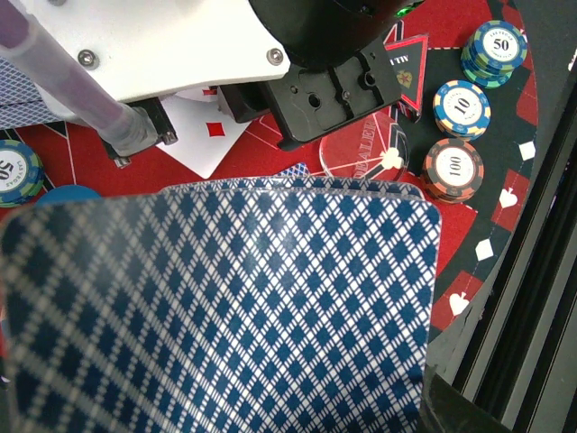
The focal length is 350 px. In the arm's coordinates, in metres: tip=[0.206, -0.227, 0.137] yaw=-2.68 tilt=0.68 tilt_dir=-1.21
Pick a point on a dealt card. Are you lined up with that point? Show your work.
Dealt card: pixel (207, 133)
Spot straight below the gripper: (291, 341)
Offset right in the image ≈ -0.047 m
Offset up in the image ≈ 0.119 m
Image right, in the arm's axes = (cos(yaw), sin(yaw)) = (cos(-2.68), sin(-2.68)) = (-0.895, -0.445)
Image up, in the arm's axes = (-sin(yaw), cos(yaw)) = (0.445, -0.895)
Move = offset right * image right + offset up * image up = -0.047 * (-0.895, -0.445) + 0.119 * (0.445, -0.895) = (0.095, -0.086) m
Goal = tip + move = (0.206, -0.227) + (0.095, -0.086) = (0.301, -0.313) m
Length of the move = sqrt(0.095^2 + (-0.086)^2) = 0.128 m
Lined up (within 0.02 m)? 0.128 >= 0.02, so no
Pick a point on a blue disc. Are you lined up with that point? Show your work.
Blue disc: pixel (70, 193)
Spot straight below the gripper: (291, 341)
Offset right in the image ≈ -0.129 m
Offset up in the image ≈ 0.075 m
Image right, in the arm's axes = (cos(yaw), sin(yaw)) = (cos(-2.68), sin(-2.68)) = (-0.895, -0.445)
Image up, in the arm's axes = (-sin(yaw), cos(yaw)) = (0.445, -0.895)
Move = offset right * image right + offset up * image up = -0.129 * (-0.895, -0.445) + 0.075 * (0.445, -0.895) = (0.149, -0.010) m
Goal = tip + move = (0.206, -0.227) + (0.149, -0.010) = (0.355, -0.237) m
Length of the move = sqrt(0.149^2 + (-0.010)^2) = 0.149 m
Lined up (within 0.02 m)? 0.149 >= 0.02, so no
